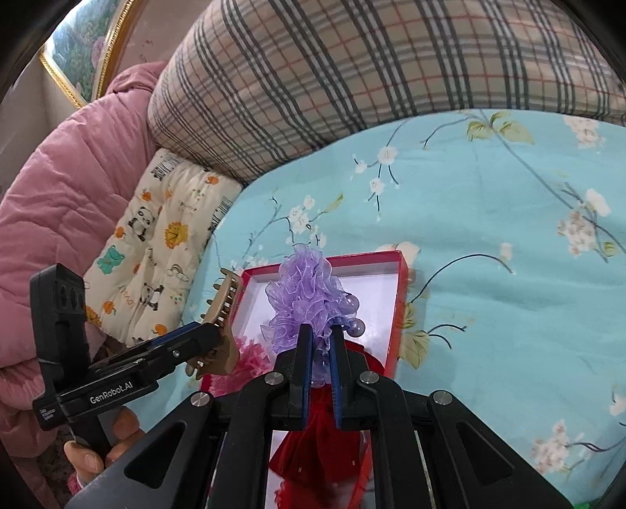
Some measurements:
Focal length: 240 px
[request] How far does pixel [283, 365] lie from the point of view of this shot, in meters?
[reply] approx. 0.092 meters
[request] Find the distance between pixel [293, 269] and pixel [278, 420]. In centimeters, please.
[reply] approx. 8.9 centimeters
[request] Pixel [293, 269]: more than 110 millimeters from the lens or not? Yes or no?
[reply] yes
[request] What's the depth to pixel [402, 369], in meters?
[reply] approx. 0.168 meters
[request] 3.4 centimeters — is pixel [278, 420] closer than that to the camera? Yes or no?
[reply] no
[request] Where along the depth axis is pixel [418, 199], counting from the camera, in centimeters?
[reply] approx. 21.9 centimeters
